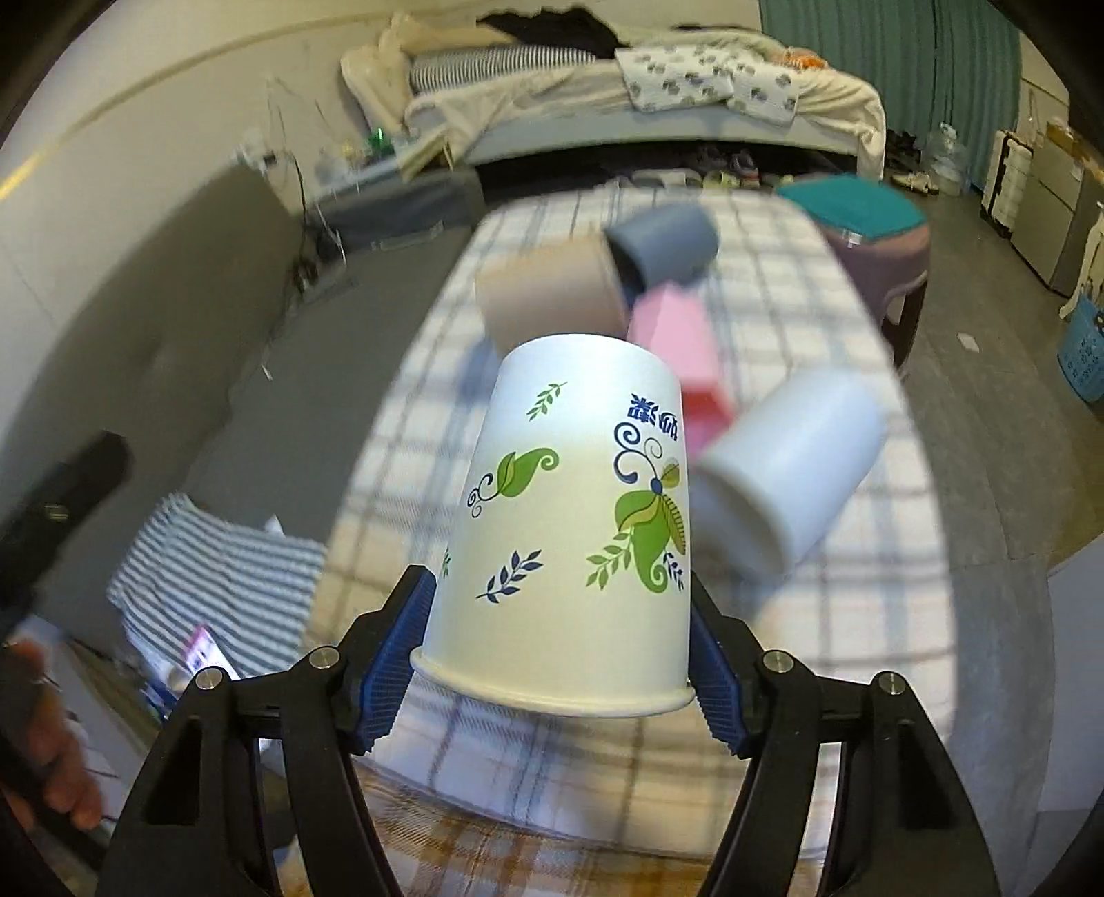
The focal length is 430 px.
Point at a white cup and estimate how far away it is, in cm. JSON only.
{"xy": [542, 618], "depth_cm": 7.7}
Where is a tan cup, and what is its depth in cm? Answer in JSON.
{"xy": [565, 288], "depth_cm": 24.5}
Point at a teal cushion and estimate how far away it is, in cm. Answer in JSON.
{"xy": [871, 210], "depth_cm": 43.5}
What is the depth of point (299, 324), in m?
0.847
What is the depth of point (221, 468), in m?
0.646
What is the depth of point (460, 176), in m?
0.838
